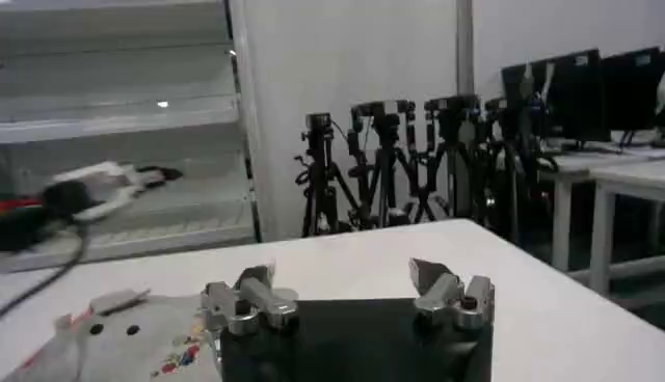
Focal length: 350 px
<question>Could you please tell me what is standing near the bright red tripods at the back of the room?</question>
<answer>The tripods at the back are actually black, not red, and they stand in front of a pale wall.</answer>
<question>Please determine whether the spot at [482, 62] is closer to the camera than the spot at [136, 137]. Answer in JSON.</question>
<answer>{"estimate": false}</answer>
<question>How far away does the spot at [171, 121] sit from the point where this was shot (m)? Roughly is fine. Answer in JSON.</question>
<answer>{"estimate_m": 1.0}</answer>
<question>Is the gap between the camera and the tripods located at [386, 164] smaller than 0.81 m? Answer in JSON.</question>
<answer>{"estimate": false}</answer>
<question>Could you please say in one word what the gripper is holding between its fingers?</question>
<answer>Nothing</answer>
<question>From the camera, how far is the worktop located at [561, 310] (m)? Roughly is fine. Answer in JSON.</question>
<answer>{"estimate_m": 0.4}</answer>
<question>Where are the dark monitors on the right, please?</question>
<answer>The dark monitors are on a white desk.</answer>
